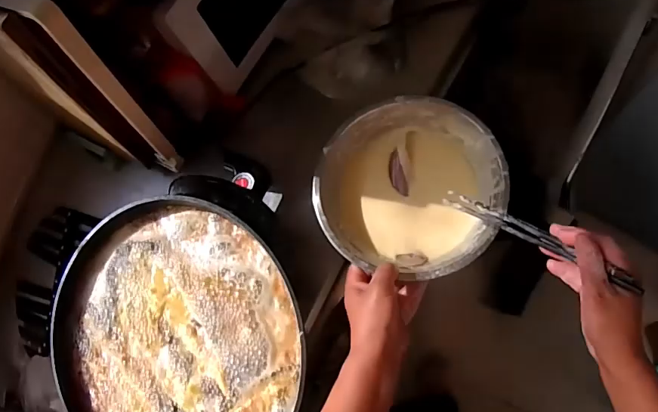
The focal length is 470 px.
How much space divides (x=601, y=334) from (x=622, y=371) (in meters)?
0.039

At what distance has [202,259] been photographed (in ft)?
1.908

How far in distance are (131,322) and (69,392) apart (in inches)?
5.99

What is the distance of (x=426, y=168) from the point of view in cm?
59.6

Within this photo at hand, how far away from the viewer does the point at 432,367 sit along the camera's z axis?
138.9 centimetres

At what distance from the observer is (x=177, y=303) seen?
1.888 feet

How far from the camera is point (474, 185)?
22.84 inches

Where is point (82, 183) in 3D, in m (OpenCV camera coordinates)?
(-0.446, -0.058, 0.754)

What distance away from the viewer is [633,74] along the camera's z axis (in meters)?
0.704

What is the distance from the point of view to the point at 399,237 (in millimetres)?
580

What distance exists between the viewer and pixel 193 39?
0.566m

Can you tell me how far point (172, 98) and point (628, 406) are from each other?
65.4 cm

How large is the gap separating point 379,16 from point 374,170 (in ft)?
0.870

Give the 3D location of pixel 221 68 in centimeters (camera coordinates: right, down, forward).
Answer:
(-16.0, -20.4, 65.0)

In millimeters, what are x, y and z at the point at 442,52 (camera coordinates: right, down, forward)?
(175, -255, 717)

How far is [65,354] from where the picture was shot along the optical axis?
22.53 inches
